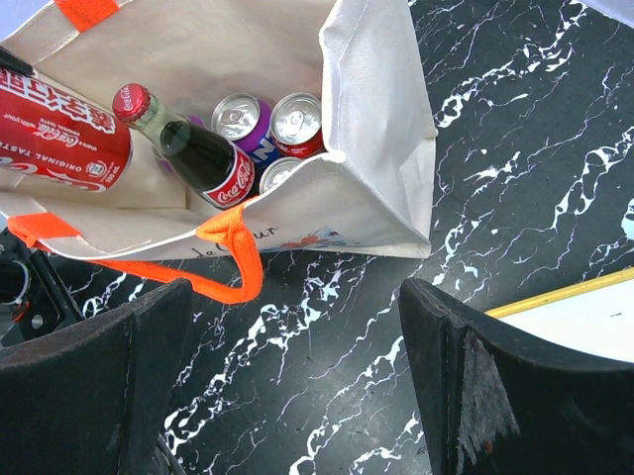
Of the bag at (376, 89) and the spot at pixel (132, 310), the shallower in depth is the spot at pixel (132, 310).
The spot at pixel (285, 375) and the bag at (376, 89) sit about 12.6 inches from each other.
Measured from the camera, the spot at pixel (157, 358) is 4.5 inches away.
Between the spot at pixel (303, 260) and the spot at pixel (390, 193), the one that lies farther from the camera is the spot at pixel (303, 260).
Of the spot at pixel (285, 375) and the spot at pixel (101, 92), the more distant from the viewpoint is the spot at pixel (285, 375).
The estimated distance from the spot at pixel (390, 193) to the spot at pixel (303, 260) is 6.9 inches.
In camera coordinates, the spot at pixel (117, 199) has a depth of 15.9 inches.
